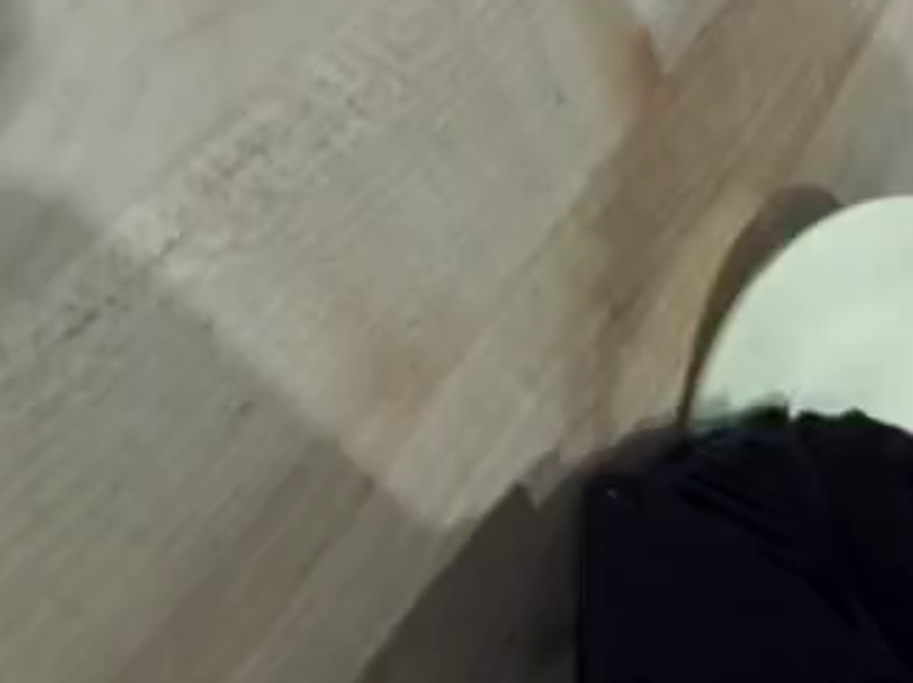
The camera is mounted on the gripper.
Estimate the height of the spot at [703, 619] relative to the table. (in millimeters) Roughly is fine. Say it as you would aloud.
forty-seven millimetres
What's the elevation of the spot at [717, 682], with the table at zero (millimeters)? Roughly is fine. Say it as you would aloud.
fifty-two millimetres
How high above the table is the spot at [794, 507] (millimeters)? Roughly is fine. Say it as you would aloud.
forty-four millimetres
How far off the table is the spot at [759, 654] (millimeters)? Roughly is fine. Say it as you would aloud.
fifty-four millimetres
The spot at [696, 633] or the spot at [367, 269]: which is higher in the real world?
the spot at [696, 633]
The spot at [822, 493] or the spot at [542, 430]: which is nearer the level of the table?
the spot at [542, 430]
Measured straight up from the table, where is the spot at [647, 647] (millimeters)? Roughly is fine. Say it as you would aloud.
forty-four millimetres
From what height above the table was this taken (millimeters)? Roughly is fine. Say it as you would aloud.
ninety-seven millimetres
